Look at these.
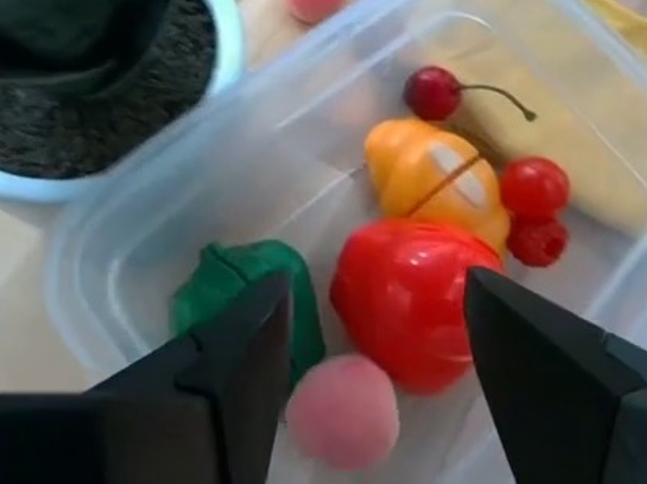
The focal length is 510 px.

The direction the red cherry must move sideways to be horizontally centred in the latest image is left.
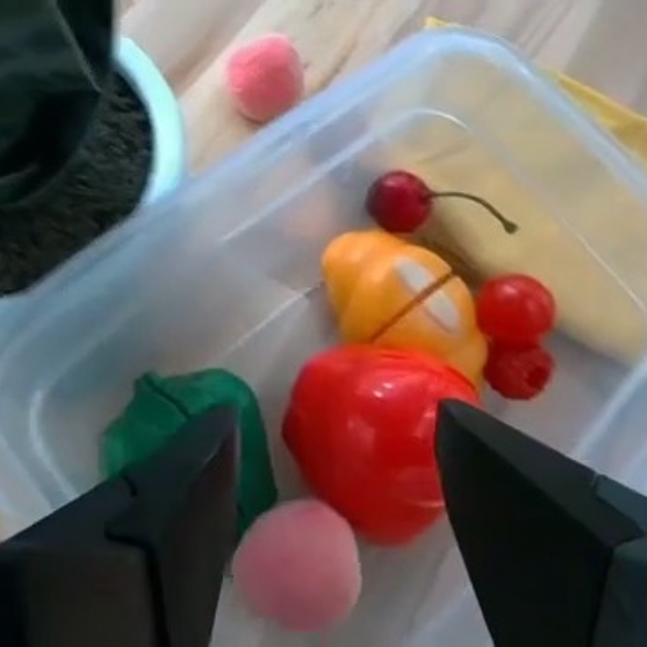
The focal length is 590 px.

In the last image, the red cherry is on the right.
